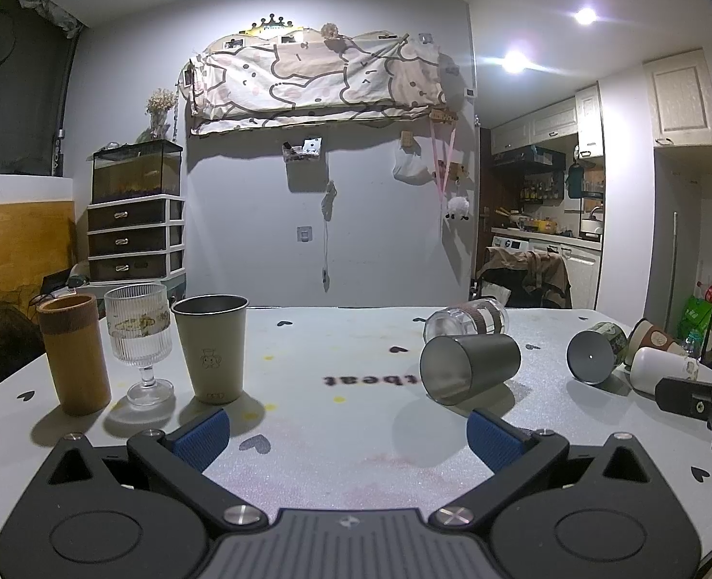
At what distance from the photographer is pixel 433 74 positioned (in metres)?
1.18

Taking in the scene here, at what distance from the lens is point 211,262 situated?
1305mm

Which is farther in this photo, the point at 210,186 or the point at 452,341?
the point at 210,186

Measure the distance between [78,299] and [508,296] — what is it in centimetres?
139.4

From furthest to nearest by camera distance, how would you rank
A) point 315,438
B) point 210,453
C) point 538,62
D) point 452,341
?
point 538,62 → point 452,341 → point 315,438 → point 210,453

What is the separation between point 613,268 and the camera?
1.71m

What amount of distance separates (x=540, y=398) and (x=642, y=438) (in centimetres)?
14.0

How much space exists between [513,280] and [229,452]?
1351mm

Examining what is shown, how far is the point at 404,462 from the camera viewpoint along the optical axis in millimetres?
271

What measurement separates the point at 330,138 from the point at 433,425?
1167 millimetres

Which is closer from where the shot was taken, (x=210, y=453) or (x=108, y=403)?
(x=210, y=453)

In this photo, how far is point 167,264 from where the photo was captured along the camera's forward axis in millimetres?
1098

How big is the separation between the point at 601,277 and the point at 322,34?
1953 mm

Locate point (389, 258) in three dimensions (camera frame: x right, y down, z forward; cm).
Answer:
(12.8, -11.8, 136.4)

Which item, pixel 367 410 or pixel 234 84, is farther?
pixel 234 84

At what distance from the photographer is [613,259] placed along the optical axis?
1.70 metres

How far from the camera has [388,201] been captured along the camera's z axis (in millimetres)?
1321

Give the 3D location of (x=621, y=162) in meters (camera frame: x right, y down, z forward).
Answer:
(1.510, -0.771, 1.559)

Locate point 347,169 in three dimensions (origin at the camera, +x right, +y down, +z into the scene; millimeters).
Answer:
(-30, -446, 1285)

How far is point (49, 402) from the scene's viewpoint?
30.1cm

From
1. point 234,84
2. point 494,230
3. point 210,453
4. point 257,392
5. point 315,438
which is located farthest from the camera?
point 494,230

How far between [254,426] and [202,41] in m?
1.50

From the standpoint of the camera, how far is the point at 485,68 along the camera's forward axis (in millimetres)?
1923
